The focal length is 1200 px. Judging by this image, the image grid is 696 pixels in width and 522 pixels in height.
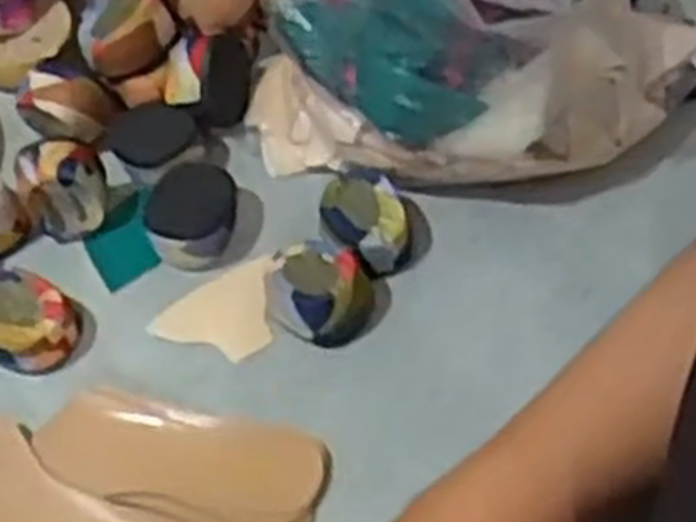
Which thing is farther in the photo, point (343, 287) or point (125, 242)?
point (125, 242)

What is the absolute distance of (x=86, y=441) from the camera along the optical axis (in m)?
0.659

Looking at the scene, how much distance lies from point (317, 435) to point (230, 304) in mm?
100

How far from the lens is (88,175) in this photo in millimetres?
725

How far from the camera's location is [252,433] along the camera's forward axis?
2.159 feet

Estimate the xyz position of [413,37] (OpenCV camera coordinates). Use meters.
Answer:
(0.037, -0.127, 0.668)

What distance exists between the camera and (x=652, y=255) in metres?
0.696

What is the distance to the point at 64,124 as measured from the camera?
772mm

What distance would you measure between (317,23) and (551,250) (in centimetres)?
19.2

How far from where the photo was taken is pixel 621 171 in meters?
0.729

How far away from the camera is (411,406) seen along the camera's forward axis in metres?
0.662

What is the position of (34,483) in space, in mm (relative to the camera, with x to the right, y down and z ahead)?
(-164, 115, 652)

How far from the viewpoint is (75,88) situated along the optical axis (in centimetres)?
76.5

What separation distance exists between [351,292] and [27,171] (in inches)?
8.34

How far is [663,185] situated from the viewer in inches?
28.65

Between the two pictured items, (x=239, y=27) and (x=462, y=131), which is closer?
(x=462, y=131)

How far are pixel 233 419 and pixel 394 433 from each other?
0.287ft

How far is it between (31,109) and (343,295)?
0.257 metres

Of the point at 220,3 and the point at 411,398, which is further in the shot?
the point at 220,3

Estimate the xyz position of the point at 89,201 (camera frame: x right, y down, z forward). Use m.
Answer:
(-0.156, -0.037, 0.732)

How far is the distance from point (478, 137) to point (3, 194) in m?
0.289
